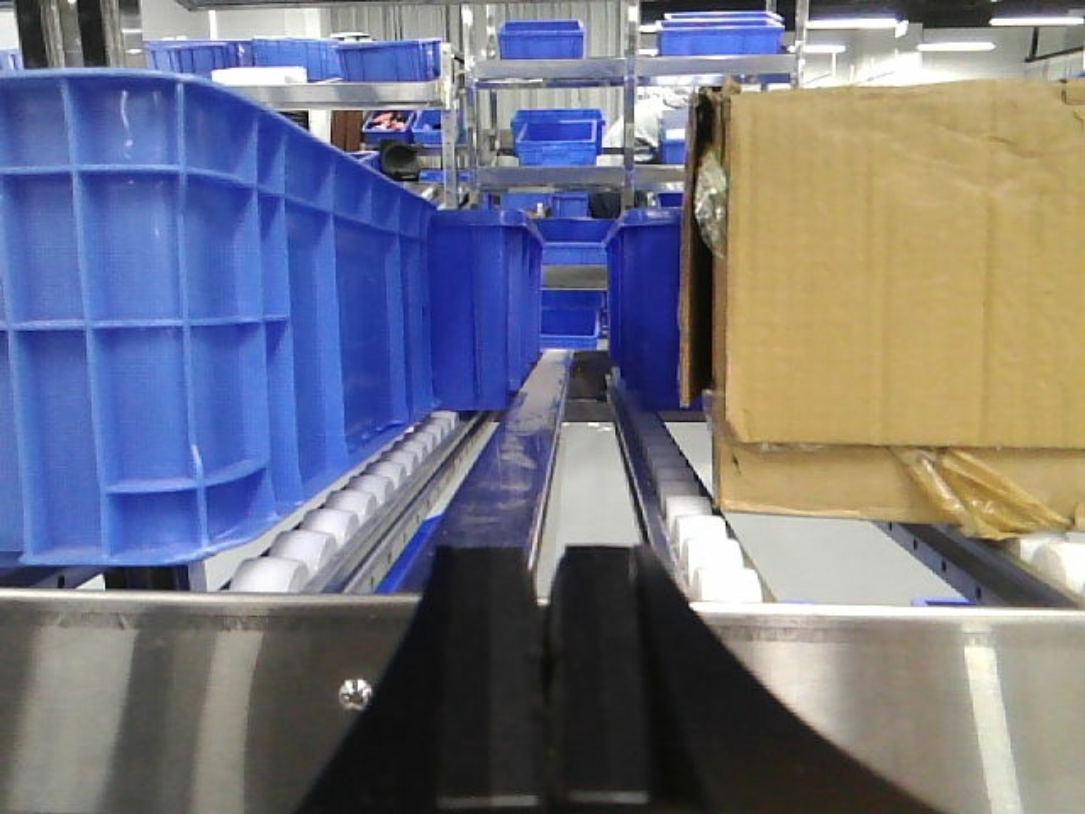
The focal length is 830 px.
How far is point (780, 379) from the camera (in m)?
0.366
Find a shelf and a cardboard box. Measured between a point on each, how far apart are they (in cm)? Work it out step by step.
Shelf: pixel (187, 696), depth ~ 23.9 cm
Cardboard box: pixel (882, 272), depth ~ 35.6 cm
Gap in the image plane ~ 28.0 cm
Depth gap = 35.6 - 23.9 = 11.7 cm
Total distance = sqrt(gap in the image plane**2 + depth gap**2) = sqrt(28.0**2 + 11.7**2) = 30.3 cm
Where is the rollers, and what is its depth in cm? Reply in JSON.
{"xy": [695, 543], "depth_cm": 35.0}
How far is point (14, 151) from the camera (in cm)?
26.8
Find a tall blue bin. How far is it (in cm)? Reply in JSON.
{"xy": [204, 323], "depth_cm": 28.1}
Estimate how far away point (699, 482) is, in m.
0.459
